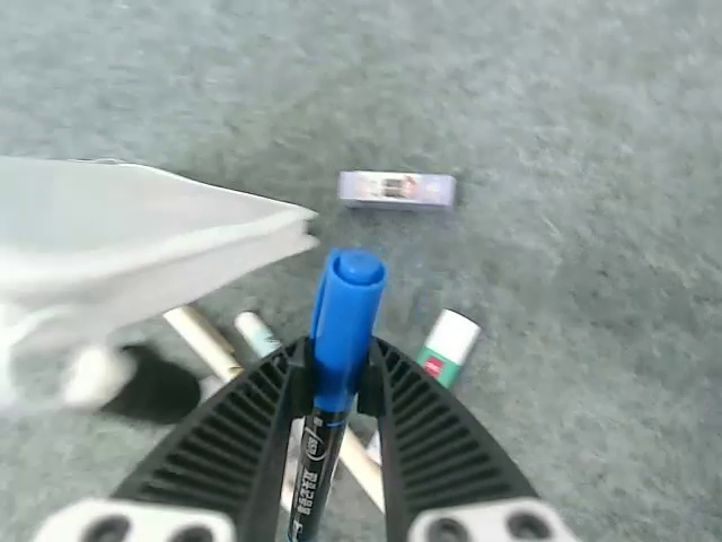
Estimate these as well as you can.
The point at [670, 379] or the point at [457, 185]: which one is nearer the camera? -> The point at [670, 379].
How far away from the viewer does the point at [216, 414] sit? -> 9.8 cm.
how much further back is the point at [18, 84] compared to the point at [636, 331] -> 16.9 cm.
Kindly provide the distance between the point at [457, 185] and the point at [636, 331]. -> 11.7 cm.
Which is further into the scene, the point at [446, 421] or the point at [103, 517]? -> The point at [446, 421].
Q: distance between the point at [670, 379] and the point at [103, 517]? -> 24.7 cm.
